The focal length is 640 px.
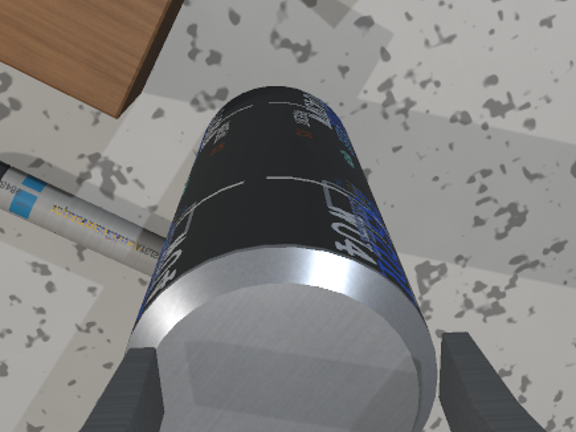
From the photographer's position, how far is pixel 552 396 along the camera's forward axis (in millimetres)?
272

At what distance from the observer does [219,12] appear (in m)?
0.209

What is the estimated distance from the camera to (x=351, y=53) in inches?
8.44

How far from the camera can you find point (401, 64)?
0.216 meters

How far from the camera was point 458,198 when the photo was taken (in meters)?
0.236

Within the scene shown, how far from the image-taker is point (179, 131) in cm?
22.4

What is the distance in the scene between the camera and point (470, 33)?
0.213 meters

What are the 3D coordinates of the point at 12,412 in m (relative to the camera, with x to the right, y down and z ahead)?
(-0.113, 0.081, 0.268)

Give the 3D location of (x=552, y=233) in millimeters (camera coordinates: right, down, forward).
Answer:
(102, 7, 242)

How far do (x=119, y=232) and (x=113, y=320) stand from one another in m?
0.046

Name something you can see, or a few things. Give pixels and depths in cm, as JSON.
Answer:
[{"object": "block", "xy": [66, 8], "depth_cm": 17.1}, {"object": "marker", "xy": [60, 212], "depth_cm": 21.9}, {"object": "can", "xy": [284, 316], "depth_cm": 9.8}]

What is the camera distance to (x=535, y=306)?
0.255m
